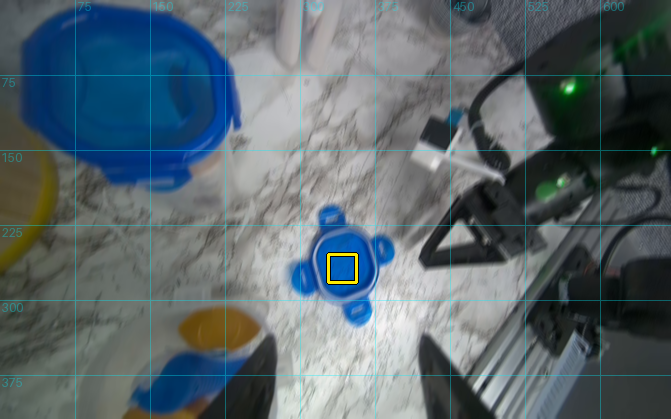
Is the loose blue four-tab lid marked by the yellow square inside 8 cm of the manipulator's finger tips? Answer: No.
